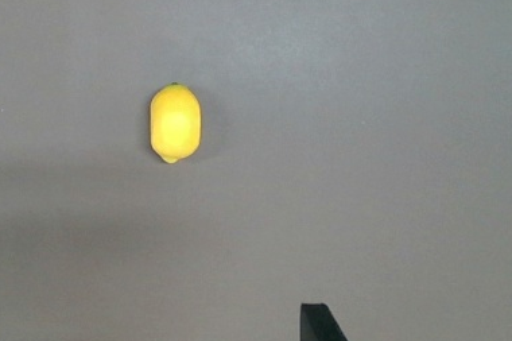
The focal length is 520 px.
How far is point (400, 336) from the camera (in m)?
0.660
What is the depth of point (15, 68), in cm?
63.4
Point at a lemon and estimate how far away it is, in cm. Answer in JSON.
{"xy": [175, 112], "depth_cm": 57.2}
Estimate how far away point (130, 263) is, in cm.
65.4
